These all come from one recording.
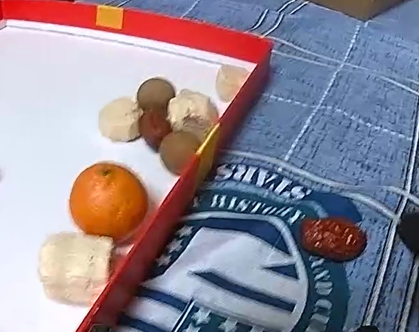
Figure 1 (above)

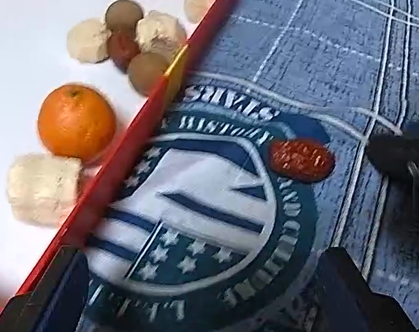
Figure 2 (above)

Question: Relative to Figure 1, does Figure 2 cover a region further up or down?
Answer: Down.

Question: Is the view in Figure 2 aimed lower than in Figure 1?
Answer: Yes.

